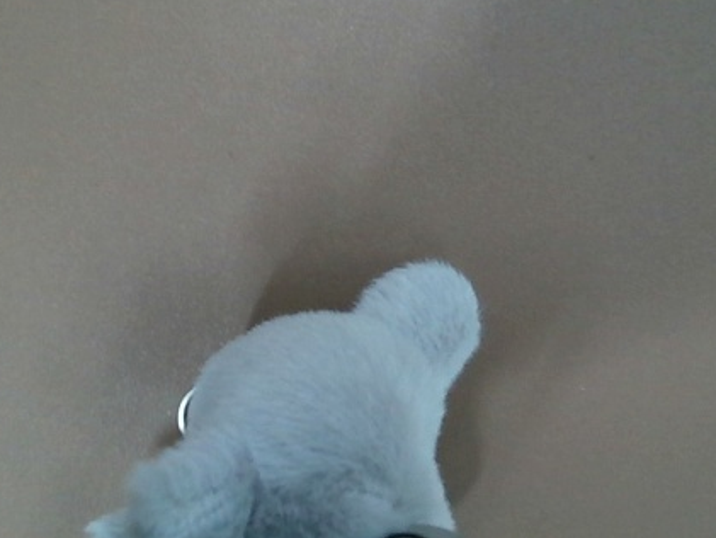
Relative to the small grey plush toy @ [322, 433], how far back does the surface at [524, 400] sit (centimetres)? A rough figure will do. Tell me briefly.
That's about 6 centimetres.

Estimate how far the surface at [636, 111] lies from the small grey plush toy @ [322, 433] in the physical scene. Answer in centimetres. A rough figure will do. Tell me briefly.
11 centimetres

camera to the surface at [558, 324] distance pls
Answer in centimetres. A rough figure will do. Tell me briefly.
I'd say 18 centimetres.

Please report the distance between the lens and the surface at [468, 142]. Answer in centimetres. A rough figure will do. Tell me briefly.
It's roughly 17 centimetres from the lens.

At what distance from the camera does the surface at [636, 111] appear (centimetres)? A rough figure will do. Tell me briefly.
Maybe 16 centimetres.

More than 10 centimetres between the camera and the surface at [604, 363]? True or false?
True

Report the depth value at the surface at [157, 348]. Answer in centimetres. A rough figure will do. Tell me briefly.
Its depth is about 18 centimetres.

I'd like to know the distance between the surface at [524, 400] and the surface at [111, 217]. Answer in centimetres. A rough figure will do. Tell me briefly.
~12 centimetres

